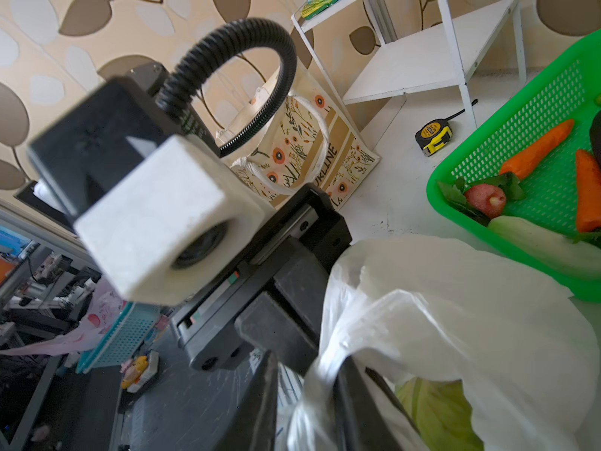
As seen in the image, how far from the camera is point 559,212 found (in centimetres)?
34.9

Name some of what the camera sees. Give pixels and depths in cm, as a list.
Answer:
- cream canvas tote (310,156): 54.5 cm

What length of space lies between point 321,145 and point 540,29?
480 mm

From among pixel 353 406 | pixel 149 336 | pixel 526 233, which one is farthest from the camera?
pixel 149 336

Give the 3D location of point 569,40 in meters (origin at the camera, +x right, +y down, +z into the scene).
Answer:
(0.514, -0.331, 0.461)

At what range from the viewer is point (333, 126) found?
1.911 ft

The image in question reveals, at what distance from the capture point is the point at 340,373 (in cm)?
7.6

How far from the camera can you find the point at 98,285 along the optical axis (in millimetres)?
1050

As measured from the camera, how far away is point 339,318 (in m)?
0.094

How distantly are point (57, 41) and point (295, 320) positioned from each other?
738 millimetres

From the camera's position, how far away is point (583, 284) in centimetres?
23.5

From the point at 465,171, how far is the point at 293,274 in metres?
0.413

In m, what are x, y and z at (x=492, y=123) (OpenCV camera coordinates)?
(0.302, -0.151, 0.388)

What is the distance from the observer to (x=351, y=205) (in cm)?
63.2

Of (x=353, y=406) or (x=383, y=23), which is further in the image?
(x=383, y=23)

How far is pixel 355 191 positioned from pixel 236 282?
1.863 feet

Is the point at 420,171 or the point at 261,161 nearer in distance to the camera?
the point at 261,161

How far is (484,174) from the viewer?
0.413 metres
